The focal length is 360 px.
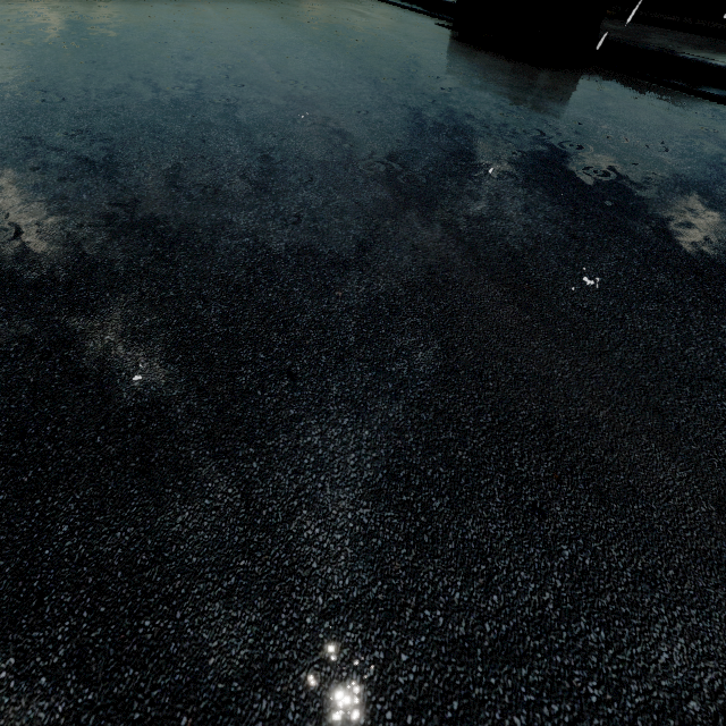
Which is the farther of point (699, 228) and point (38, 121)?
point (38, 121)

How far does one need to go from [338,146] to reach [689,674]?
11.4 ft

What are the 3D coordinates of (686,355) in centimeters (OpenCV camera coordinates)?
(143, -3, 161)

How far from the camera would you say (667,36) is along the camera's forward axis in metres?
6.65

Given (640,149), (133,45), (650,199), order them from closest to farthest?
(650,199) → (640,149) → (133,45)

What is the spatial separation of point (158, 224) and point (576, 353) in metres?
2.31

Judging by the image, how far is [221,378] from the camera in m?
1.40

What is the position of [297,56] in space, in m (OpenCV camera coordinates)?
(-0.95, -4.45, 5.27)

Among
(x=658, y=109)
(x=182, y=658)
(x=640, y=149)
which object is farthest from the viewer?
(x=658, y=109)

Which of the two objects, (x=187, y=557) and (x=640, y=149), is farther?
(x=640, y=149)

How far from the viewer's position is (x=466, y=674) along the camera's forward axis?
2.84ft

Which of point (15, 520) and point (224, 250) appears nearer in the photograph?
point (15, 520)

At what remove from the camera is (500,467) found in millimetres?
1215

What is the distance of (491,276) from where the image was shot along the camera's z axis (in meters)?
1.93

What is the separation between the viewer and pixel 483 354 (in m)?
1.55

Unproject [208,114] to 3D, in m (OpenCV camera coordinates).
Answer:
(-1.46, -2.34, 3.41)

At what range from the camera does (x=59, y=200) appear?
2229 millimetres

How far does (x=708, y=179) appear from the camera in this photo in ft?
9.70

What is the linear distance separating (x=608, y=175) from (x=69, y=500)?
3.89 metres

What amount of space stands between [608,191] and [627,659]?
9.72ft

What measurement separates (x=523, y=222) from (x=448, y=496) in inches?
76.0

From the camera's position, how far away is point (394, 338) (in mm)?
1589

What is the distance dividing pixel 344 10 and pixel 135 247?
422 inches
